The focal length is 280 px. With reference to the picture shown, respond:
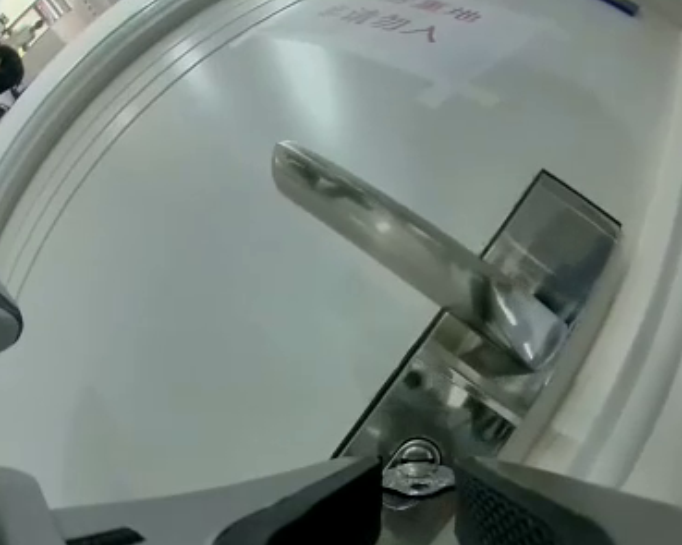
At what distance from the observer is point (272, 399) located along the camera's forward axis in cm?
15.1

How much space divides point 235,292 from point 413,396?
127mm

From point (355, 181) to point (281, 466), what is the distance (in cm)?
14.8

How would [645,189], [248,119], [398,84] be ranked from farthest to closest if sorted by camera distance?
[248,119], [398,84], [645,189]

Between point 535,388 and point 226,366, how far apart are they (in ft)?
0.577

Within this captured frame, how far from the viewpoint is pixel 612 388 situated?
0.267 feet

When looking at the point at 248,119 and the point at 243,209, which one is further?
the point at 248,119

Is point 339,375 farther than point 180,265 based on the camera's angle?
No

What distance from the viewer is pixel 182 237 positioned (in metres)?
0.215

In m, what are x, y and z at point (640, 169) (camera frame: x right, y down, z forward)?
(0.234, -0.101, 0.145)

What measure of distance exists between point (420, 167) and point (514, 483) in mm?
188

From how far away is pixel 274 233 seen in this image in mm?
192

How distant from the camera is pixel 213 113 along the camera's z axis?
27.1 cm

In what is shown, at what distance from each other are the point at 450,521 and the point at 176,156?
35.1 cm

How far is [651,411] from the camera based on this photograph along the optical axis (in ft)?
0.219

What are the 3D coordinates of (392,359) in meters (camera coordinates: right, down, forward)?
(0.027, 0.046, 0.143)

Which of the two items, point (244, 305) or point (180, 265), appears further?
point (180, 265)

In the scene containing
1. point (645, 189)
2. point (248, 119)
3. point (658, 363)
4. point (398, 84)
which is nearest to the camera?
point (658, 363)

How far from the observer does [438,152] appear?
188 millimetres

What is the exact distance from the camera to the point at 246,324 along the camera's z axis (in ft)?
0.567

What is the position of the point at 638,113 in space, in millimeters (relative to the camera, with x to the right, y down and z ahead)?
(274, -179, 166)

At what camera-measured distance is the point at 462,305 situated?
0.275 feet

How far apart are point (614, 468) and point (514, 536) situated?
7.4 cm
